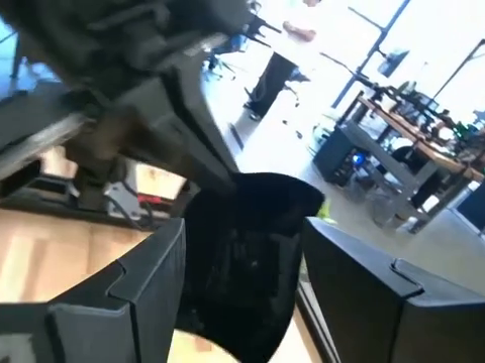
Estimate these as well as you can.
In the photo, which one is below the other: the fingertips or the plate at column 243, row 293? the plate at column 243, row 293
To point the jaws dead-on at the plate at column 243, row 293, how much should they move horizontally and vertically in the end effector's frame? right by 1 mm, then down by 62 mm
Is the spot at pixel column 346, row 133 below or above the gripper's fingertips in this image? above
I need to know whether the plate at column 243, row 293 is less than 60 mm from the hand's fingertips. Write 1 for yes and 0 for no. 0
